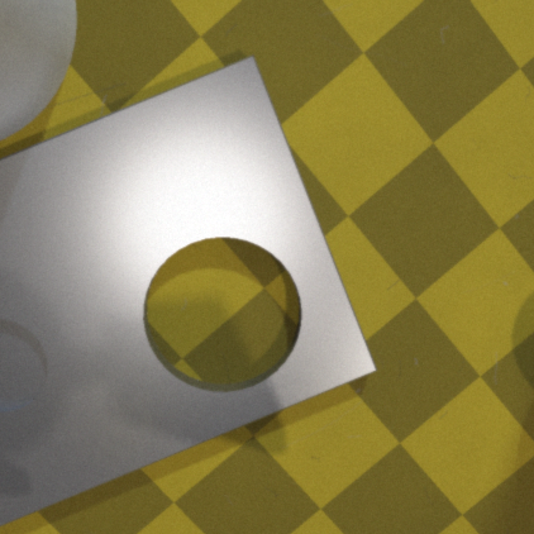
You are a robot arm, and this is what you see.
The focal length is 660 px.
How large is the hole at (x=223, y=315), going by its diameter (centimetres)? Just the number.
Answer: 5
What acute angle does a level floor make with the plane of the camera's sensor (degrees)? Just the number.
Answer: 7
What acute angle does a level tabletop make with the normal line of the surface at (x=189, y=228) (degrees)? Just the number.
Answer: 90
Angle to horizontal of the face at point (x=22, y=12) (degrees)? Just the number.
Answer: 89
